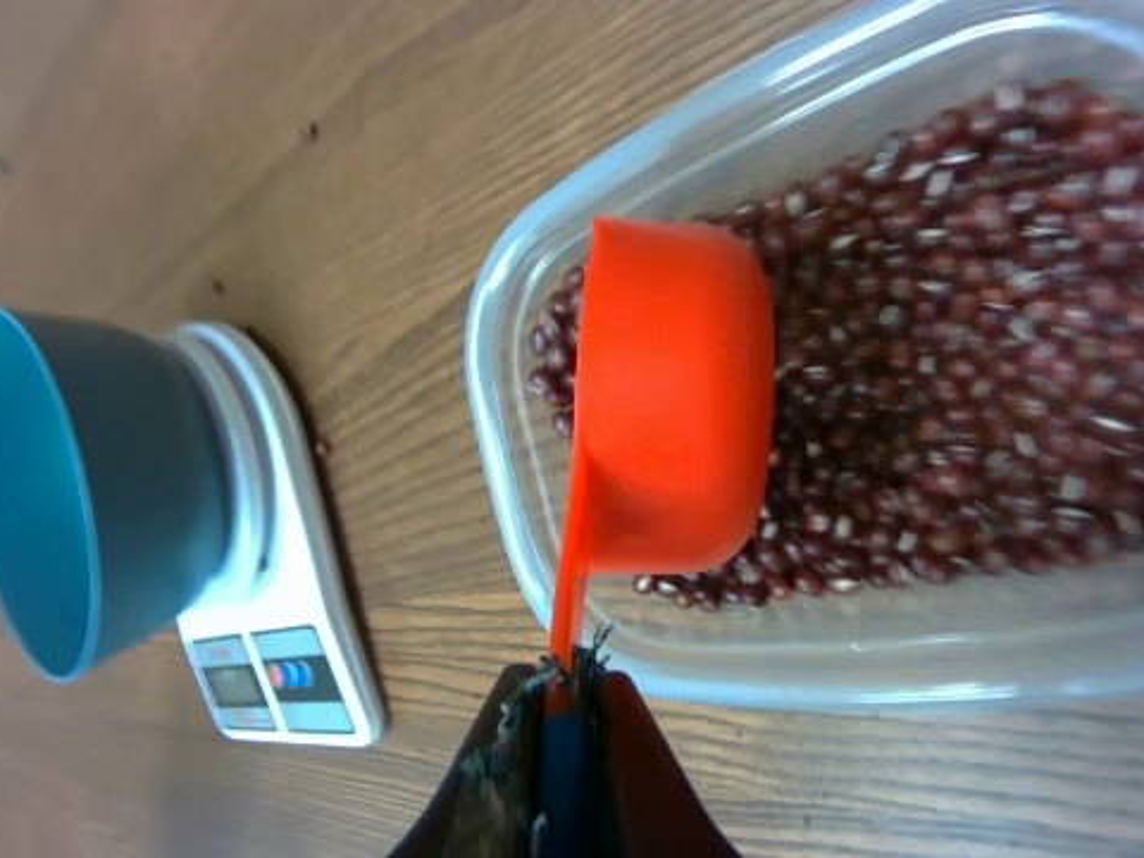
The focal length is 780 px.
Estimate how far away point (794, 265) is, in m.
0.175
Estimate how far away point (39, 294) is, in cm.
58.0
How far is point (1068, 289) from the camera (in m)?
0.143
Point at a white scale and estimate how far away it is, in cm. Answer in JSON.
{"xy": [268, 623], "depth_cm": 37.7}
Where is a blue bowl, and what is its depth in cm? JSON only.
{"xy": [86, 432], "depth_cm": 28.8}
